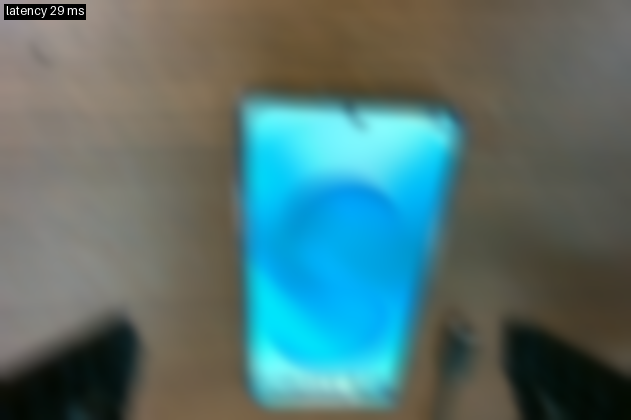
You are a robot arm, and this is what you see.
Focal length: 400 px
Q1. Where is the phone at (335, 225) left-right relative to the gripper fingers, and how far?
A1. right by 0.1 inches

